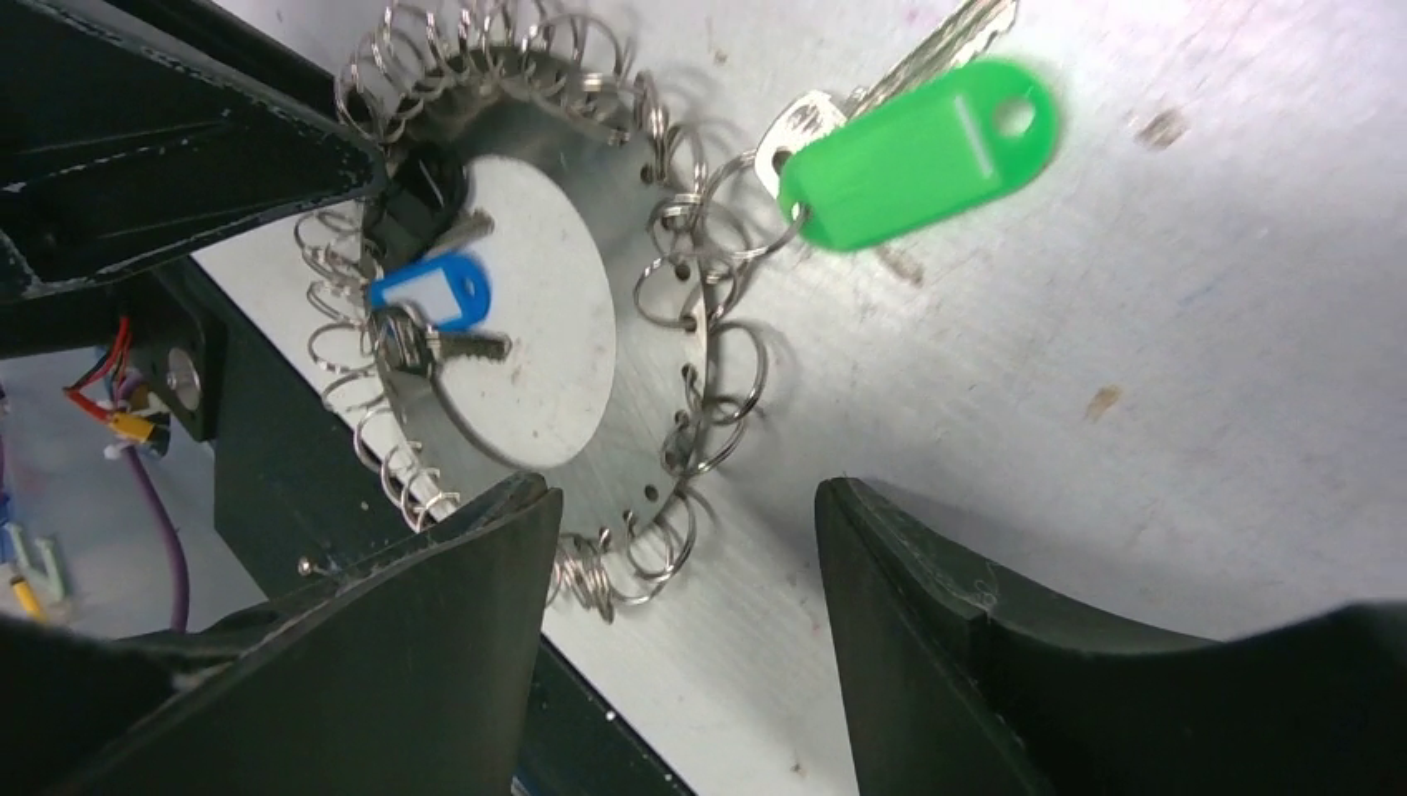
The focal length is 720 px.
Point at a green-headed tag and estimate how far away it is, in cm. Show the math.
Position in the image: (949, 145)
Edges: (893, 101), (944, 216)
Size in the image = sqrt((944 - 893)**2 + (216 - 101)**2) = 126 px
True size ~ 2.1 cm
Distance from the camera = focal length * true size / size in the image = 720 * 2.1 / 126 = 12.0 cm
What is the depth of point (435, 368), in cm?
22.9
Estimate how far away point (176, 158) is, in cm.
16.4
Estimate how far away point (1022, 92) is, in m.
0.112
